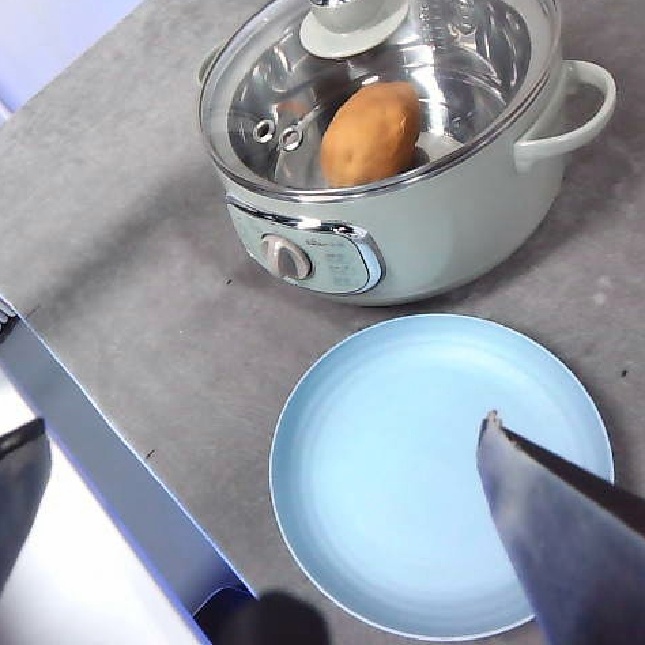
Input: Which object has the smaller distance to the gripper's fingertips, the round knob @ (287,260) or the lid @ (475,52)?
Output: the round knob
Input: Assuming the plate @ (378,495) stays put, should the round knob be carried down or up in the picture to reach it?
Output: down
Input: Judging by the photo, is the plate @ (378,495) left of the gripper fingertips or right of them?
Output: right
